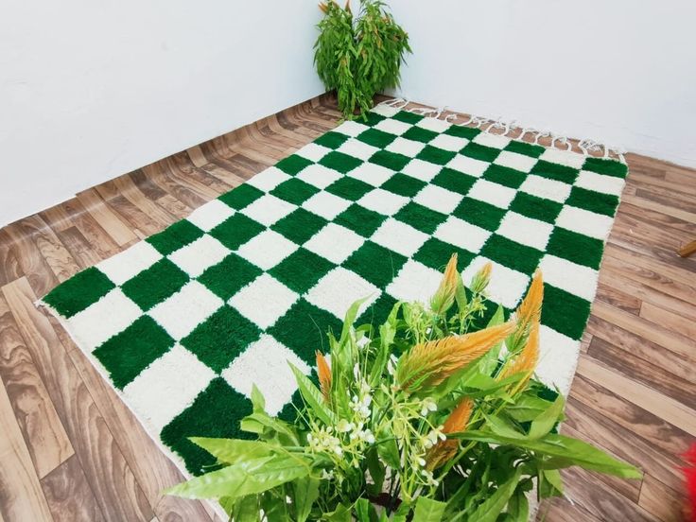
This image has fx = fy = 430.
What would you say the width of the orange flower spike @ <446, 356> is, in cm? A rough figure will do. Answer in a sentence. Measured across, the orange flower spike @ <446, 356> comes to 4 cm.
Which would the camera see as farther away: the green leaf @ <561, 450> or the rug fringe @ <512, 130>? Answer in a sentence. Of the pair the green leaf @ <561, 450> and the rug fringe @ <512, 130>, the one farther out is the rug fringe.
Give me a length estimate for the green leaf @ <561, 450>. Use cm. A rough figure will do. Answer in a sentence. The actual length of the green leaf @ <561, 450> is close to 22 cm.
